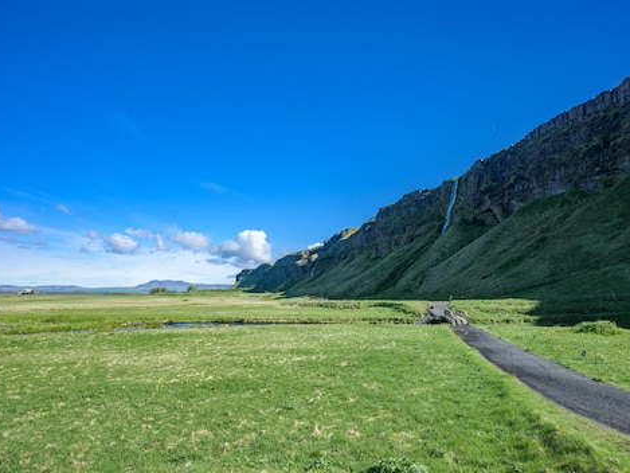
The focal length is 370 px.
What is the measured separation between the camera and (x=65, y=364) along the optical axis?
3359cm

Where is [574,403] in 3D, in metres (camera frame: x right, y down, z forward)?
(12.76, 8.25, 18.26)

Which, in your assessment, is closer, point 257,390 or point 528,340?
point 257,390

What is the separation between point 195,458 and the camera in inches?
582

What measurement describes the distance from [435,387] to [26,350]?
44102 millimetres

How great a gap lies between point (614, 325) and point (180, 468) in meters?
48.5

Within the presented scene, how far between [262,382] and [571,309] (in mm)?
54777

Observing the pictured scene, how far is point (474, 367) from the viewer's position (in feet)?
90.1

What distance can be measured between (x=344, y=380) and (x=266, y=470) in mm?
12535

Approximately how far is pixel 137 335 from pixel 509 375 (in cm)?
4757

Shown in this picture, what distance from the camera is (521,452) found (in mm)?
13213

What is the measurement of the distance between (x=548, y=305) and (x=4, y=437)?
2761 inches

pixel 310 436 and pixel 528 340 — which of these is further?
pixel 528 340

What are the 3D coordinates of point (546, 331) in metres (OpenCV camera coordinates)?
(29.03, 11.95, 46.67)

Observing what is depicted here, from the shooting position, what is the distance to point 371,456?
14117 millimetres

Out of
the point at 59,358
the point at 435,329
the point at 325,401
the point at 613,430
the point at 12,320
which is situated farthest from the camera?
the point at 12,320

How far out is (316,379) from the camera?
84.8 feet

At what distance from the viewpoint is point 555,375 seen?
952 inches

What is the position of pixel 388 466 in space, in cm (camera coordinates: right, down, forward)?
(241, 750, 1213)

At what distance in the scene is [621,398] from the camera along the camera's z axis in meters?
18.5

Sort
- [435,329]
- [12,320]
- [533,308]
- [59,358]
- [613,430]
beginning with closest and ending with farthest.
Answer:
[613,430] < [59,358] < [435,329] < [533,308] < [12,320]

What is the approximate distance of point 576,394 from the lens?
19790 millimetres
